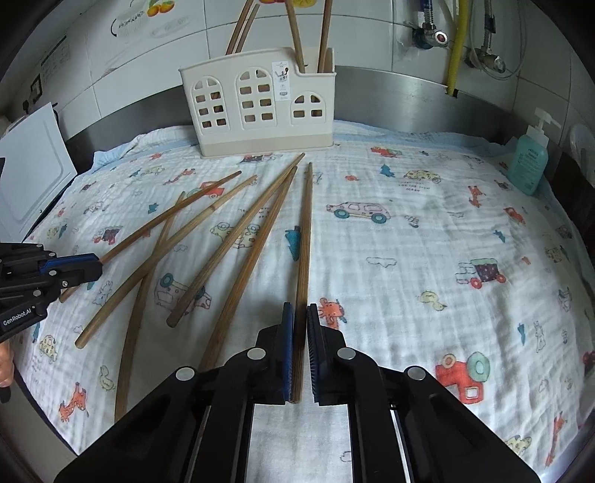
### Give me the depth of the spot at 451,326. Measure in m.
0.118 metres

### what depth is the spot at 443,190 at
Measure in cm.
21.6 centimetres

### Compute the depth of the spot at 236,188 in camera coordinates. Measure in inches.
8.6 inches

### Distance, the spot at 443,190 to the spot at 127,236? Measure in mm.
348 millimetres

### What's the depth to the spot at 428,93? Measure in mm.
290 millimetres

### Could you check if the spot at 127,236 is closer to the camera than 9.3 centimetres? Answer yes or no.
no

